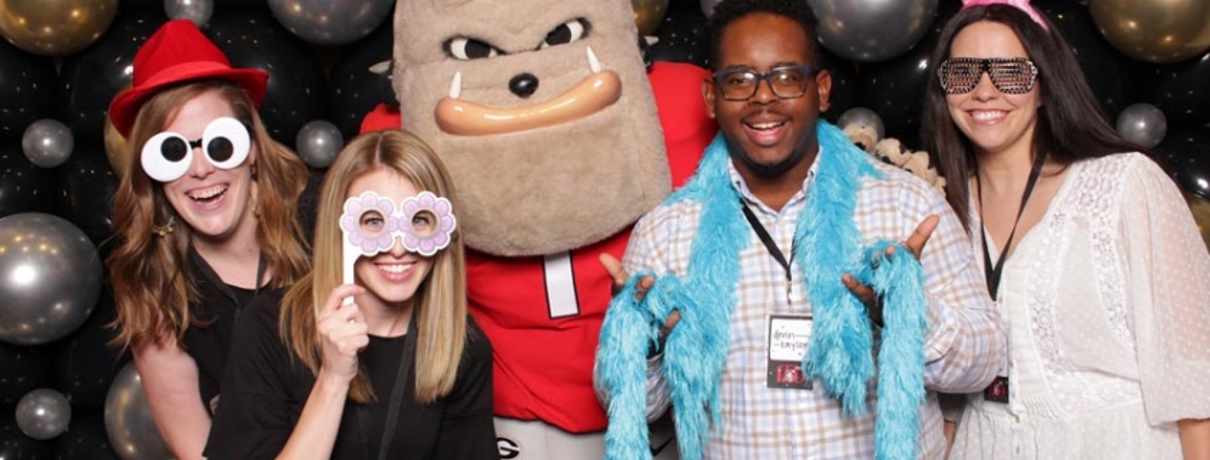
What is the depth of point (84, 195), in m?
2.98
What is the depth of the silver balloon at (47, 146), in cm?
296.1
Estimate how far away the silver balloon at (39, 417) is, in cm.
300.0
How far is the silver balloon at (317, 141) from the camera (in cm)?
291.4
